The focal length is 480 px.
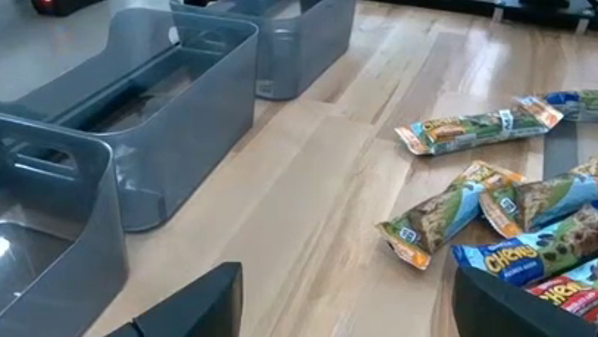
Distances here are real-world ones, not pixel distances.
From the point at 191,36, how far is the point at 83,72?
0.107 m

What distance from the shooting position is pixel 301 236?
318 mm

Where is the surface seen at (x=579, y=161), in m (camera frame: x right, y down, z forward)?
(0.233, -0.006, 0.386)

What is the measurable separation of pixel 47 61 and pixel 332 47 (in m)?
2.246

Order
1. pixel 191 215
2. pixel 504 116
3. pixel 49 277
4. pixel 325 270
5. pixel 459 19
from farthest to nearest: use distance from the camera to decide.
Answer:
pixel 459 19 > pixel 504 116 > pixel 191 215 > pixel 325 270 > pixel 49 277

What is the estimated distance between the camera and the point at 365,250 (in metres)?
0.304

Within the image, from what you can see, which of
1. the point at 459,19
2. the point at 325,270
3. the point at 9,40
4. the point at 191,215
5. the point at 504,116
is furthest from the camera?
the point at 9,40

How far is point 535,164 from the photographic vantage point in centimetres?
38.3

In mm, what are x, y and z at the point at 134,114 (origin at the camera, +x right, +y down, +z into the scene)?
(-152, -50, 451)

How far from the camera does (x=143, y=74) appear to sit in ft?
1.489

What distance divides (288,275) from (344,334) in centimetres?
5.4

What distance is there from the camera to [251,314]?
10.43 inches

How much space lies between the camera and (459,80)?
20.24 inches

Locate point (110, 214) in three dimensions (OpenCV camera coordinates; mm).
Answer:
(-101, 25, 259)

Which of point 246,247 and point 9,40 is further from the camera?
point 9,40

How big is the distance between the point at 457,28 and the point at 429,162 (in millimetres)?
333

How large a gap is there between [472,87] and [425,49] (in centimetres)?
10.8

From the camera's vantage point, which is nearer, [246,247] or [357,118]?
[246,247]

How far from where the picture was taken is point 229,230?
0.323 meters

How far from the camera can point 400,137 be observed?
1.369 feet

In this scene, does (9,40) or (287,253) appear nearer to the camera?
(287,253)

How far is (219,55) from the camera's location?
1.499 ft

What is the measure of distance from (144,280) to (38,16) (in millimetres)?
3101
